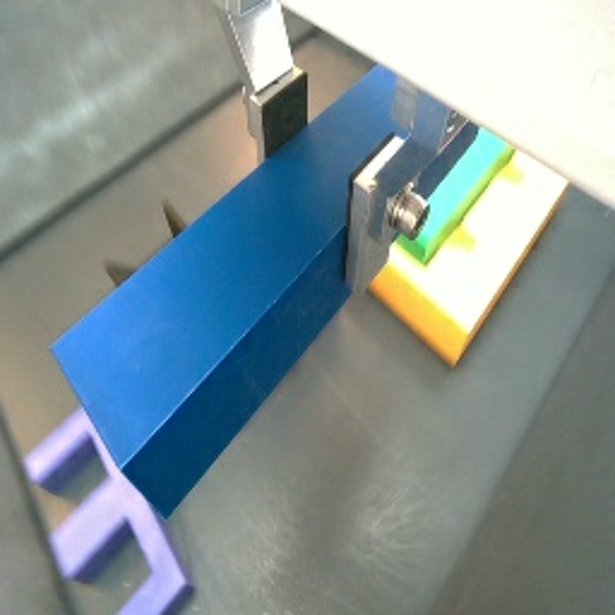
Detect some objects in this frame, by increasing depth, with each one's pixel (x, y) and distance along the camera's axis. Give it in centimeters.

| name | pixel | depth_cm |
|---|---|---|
| purple plastic part | [114, 510] | 29.9 |
| yellow block | [445, 301] | 34.1 |
| green block | [486, 157] | 38.4 |

